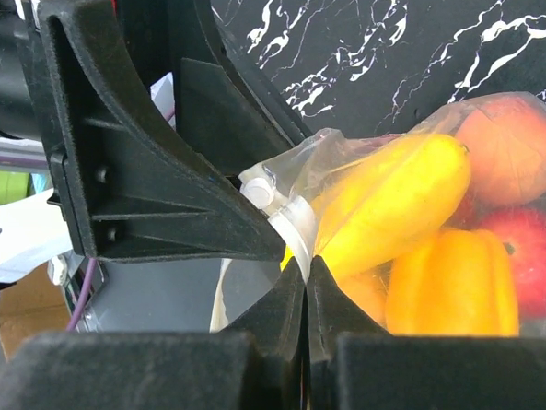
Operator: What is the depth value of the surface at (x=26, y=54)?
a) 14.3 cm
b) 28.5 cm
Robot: a
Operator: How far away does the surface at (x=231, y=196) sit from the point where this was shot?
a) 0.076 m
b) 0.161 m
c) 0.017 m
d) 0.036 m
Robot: b
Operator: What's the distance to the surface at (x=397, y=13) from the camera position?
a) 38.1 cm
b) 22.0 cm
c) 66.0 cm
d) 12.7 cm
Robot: a
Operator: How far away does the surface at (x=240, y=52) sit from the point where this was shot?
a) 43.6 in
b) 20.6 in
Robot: b
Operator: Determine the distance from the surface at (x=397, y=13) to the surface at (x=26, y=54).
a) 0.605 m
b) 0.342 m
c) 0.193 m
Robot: b
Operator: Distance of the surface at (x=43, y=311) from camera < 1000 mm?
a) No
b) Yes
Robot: a
